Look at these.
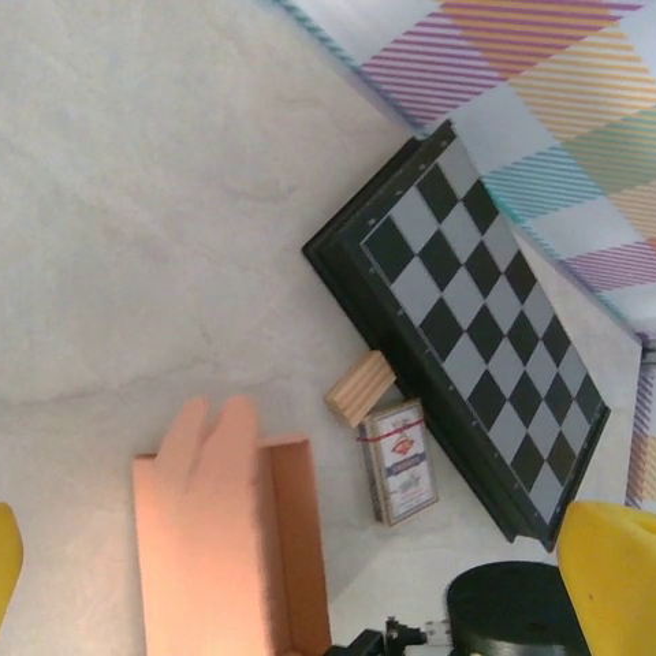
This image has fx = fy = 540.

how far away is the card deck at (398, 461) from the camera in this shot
About 42 centimeters

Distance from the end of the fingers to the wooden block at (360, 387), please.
About 32 centimeters

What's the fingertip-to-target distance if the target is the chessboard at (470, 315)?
About 39 centimeters

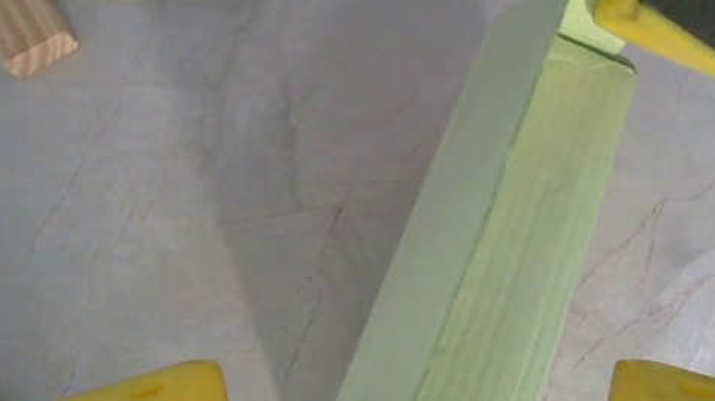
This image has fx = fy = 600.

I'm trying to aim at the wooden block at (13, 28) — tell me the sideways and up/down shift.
Left: 17 centimeters / up: 2 centimeters

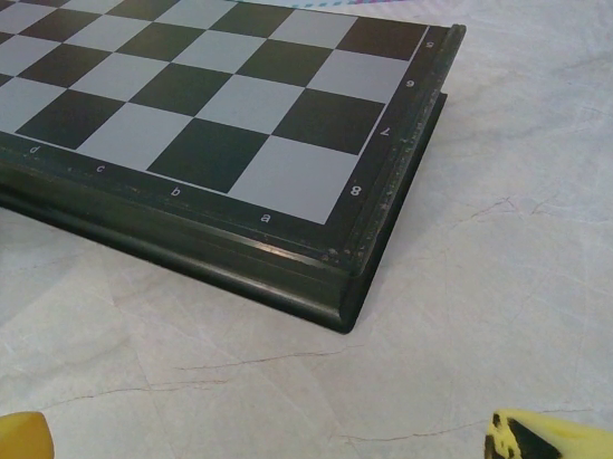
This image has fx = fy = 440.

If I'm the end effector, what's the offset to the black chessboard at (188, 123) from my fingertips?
Left: 4 centimeters / up: 4 centimeters / forward: 14 centimeters

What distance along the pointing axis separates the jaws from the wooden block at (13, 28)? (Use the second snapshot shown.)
About 19 centimeters

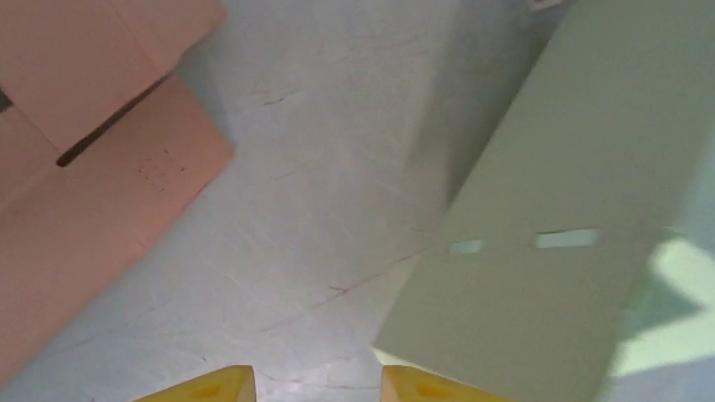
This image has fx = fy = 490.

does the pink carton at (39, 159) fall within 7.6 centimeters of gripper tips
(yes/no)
No

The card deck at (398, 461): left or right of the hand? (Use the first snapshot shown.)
Right

